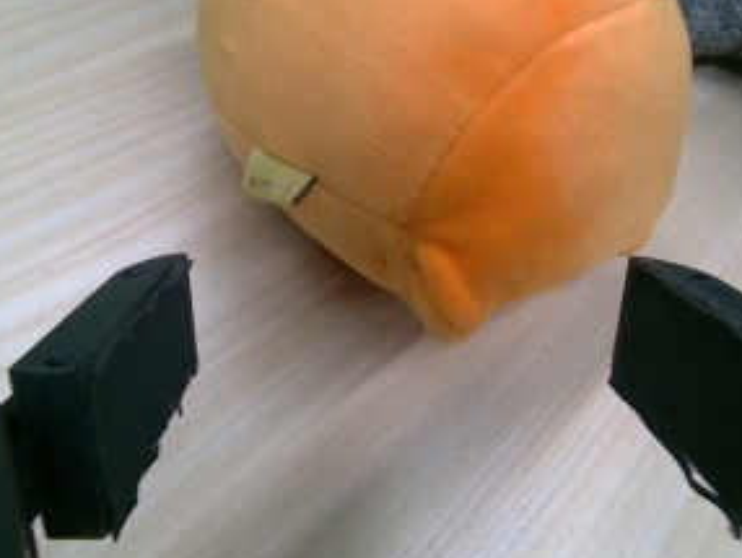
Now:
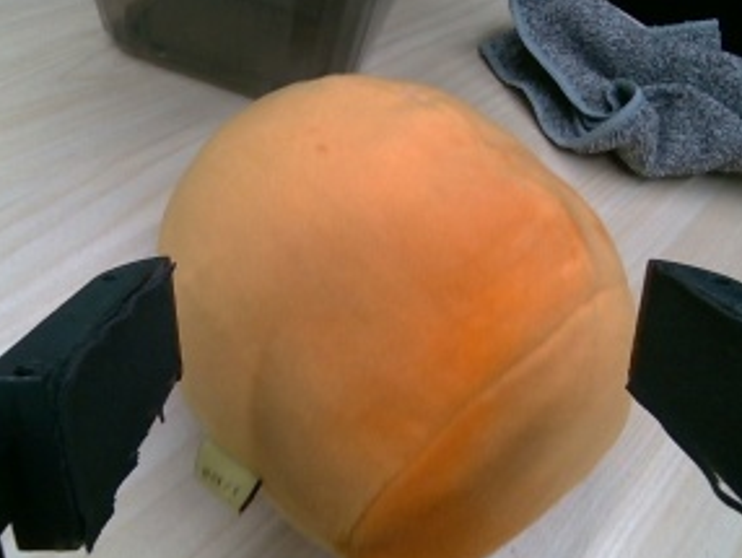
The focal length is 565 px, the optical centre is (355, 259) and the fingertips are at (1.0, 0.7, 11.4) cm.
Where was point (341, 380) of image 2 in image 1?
[417, 21]
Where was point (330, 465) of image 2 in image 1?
[401, 115]
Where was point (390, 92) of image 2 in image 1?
out of view
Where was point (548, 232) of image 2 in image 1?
out of view
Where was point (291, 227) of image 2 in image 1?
out of view
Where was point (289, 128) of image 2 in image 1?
out of view
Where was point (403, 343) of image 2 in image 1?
out of view
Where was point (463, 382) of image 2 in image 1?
[545, 22]
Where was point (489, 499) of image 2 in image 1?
[563, 162]
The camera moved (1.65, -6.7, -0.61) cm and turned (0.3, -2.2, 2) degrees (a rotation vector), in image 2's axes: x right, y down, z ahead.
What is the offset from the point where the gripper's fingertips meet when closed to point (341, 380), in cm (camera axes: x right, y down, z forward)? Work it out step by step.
Match in image 1: (417, 21)
Lens distortion: small
Corrected for the turn = (417, 21) rotated by (-0.3, 2.2, -2) degrees = (431, 21)
Parallax in y = 21 - 380 = -359 px
Pixels from centre = 21 - 259 = -238 px
Depth = (focal length * move down - pixels from centre * move ahead) / parallax = (565 * (-6.7) - (-238) * (-0.61)) / (-359) = (-3785.5 - 145.18) / (-359) = -3930.68 / (-359) = 10.9 cm
Right of the camera = (x - centre x) * depth / focal length = (341 - 355) * 10.9 / 565 = -0.3 cm
Down from the camera = (y - centre y) * depth / focal length = (380 - 259) * 10.9 / 565 = 2.3 cm
Offset = (right, down, depth) - fingertips = (-0.3, 2.3, 10.9) - (1.0, 0.7, 11.4) = (-1.3, 1.6, -0.5) cm
Is that point where the fingertips would close? maybe
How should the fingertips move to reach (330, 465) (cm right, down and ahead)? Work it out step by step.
Match in image 1: (401, 115)
Lens distortion: small
Corrected for the turn = (401, 115) rotated by (-0.3, 2.2, -2) degrees = (418, 116)
Parallax in y = 116 - 465 = -349 px
Pixels from centre = 116 - 259 = -143 px
Depth = (focal length * move down - pixels from centre * move ahead) / parallax = (565 * (-6.7) - (-143) * (-0.61)) / (-349) = (-3785.5 - 87.23) / (-349) = -3872.73 / (-349) = 11.1 cm
Right of the camera = (x - centre x) * depth / focal length = (330 - 355) * 11.1 / 565 = -0.5 cm
Down from the camera = (y - centre y) * depth / focal length = (465 - 259) * 11.1 / 565 = 4.0 cm
Offset = (right, down, depth) - fingertips = (-0.5, 4.0, 11.1) - (1.0, 0.7, 11.4) = (-1.5, 3.3, -0.3) cm
Is that point where the fingertips would close? no
